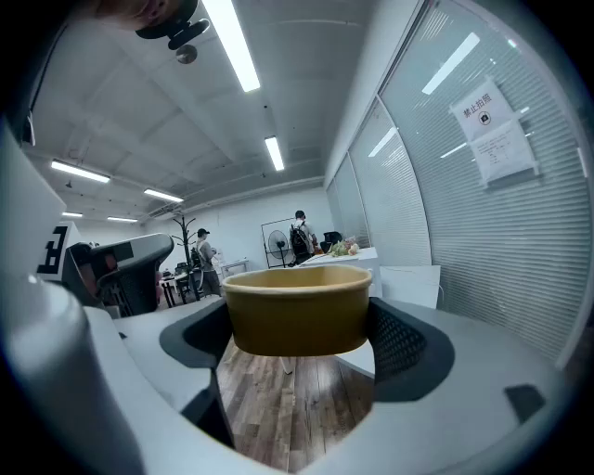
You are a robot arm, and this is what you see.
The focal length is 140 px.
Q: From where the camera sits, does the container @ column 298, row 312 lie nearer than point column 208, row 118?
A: yes
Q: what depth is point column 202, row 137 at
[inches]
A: approximately 101.8 in
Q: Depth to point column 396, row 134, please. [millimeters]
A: approximately 990 mm
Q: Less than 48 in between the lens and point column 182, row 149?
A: no
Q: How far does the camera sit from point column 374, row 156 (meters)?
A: approximately 1.481 m
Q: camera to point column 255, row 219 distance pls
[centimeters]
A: approximately 479.3 cm
